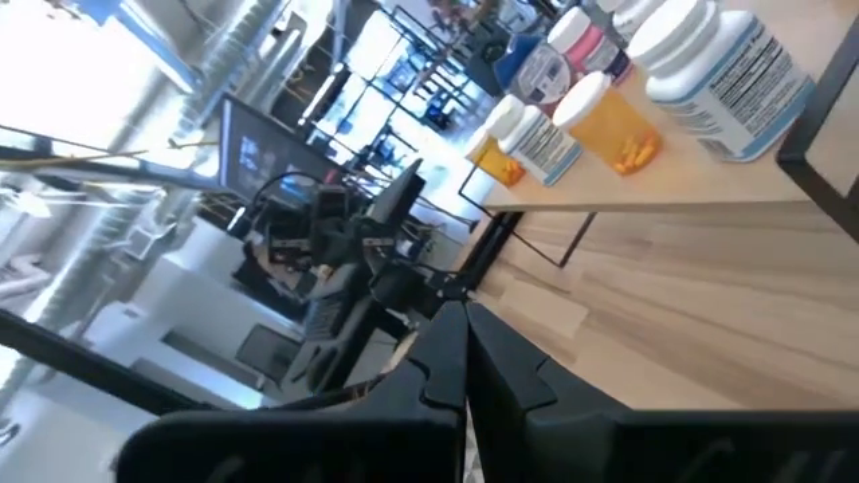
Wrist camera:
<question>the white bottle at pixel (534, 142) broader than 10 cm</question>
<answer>No.</answer>
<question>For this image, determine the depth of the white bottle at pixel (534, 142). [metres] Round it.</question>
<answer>0.40 m.</answer>
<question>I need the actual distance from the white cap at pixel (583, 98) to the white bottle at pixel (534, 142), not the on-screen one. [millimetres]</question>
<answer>105 mm.</answer>
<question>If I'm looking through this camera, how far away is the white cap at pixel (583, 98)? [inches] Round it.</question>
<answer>11 in.</answer>
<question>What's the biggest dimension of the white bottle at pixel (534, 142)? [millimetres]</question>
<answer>87 mm.</answer>
